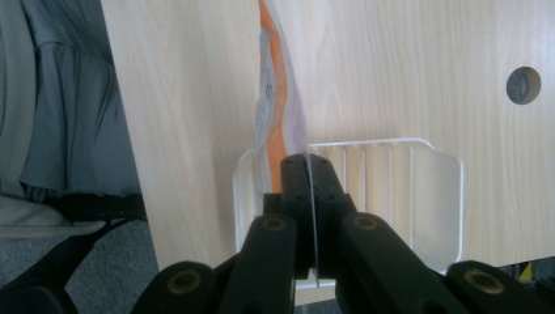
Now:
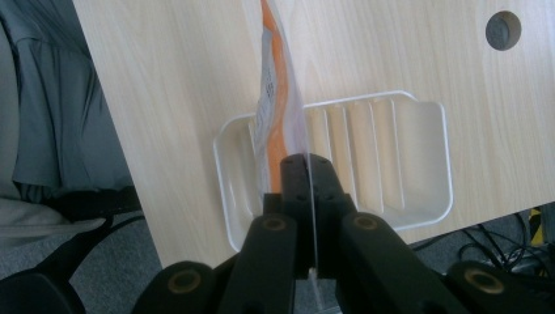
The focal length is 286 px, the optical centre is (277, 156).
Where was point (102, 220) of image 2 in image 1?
[102, 223]
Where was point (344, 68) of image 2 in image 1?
[365, 106]
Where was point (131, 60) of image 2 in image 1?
[154, 76]
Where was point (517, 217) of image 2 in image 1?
hidden
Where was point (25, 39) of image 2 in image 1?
[49, 43]
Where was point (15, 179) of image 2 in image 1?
[21, 180]
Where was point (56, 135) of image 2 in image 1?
[68, 139]
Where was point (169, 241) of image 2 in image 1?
[172, 259]
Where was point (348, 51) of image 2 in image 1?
[371, 90]
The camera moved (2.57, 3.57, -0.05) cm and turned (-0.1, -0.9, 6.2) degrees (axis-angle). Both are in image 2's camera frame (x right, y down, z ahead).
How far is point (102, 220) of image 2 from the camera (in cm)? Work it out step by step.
Same point in image 1: (102, 223)
Lens distortion: small
Corrected for the turn = (102, 223) rotated by (0.1, 0.9, -6.2) degrees = (116, 240)
Parallax in y = 240 - 220 = 20 px
Pixels from centre = 240 - 156 = 84 px
Depth = (focal length * move down - pixels from centre * move ahead) / parallax = (286 * 3.57 - 84 * (-0.05)) / 20 = (1021.02 - (-4.2)) / 20 = 1025.22 / 20 = 51.3 cm
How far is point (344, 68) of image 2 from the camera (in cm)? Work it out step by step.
Same point in image 1: (365, 106)
Lens distortion: small
Corrected for the turn = (365, 106) rotated by (0.1, 0.9, -6.2) degrees = (364, 96)
Parallax in y = 96 - 68 = 28 px
Pixels from centre = 96 - 156 = -60 px
Depth = (focal length * move down - pixels from centre * move ahead) / parallax = (286 * 3.57 - (-60) * (-0.05)) / 28 = (1021.02 - 3) / 28 = 1018.02 / 28 = 36.4 cm
